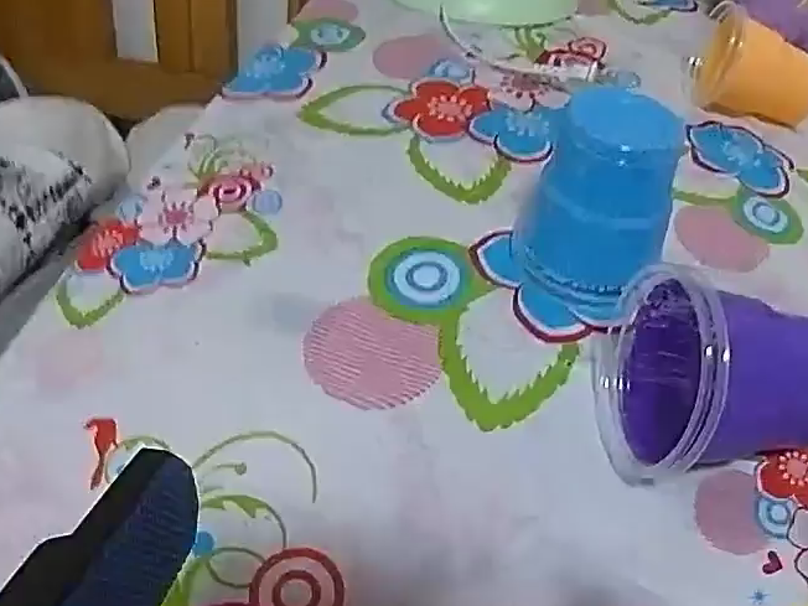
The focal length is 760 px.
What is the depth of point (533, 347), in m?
0.32
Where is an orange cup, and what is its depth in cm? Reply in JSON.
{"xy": [750, 68], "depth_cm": 48.1}
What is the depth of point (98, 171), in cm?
57.9
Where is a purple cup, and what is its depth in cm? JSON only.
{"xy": [778, 377], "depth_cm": 25.0}
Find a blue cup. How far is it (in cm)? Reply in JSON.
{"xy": [599, 208], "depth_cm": 32.3}
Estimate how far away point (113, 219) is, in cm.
33.7
